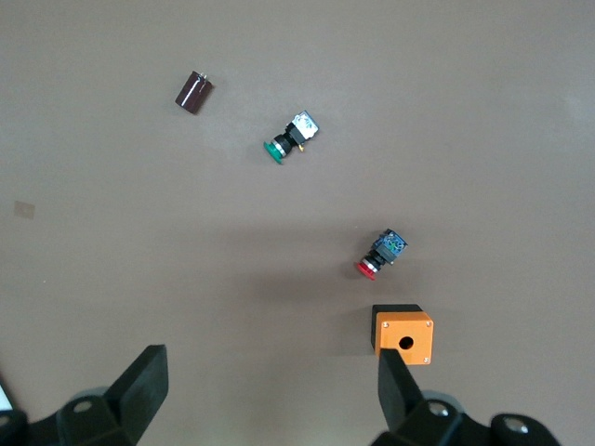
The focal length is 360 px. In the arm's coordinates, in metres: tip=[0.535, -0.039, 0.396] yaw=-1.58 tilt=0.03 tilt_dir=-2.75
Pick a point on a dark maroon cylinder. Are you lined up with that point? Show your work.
Dark maroon cylinder: at (191, 98)
Where the gripper would land: (287, 226)
Offset right in the picture ≈ -0.131 m
Offset up in the picture ≈ 0.188 m
Picture right, in the arm's axes = (cos(yaw), sin(yaw)) = (cos(-1.58), sin(-1.58)) = (-0.009, -1.000)
Picture up, in the arm's axes = (-sin(yaw), cos(yaw)) = (1.000, -0.009)
Move = offset right · picture right + offset up · picture up = -0.131 · (-0.009, -1.000) + 0.188 · (1.000, -0.009) = (0.189, 0.129) m
Goal = tip + move = (0.535, -0.039) + (0.189, 0.129) = (0.724, 0.090) m
Distance to move = √(0.189² + 0.129²) = 0.229 m
Lined up (within 0.02 m)? 0.229 ≥ 0.02, so no
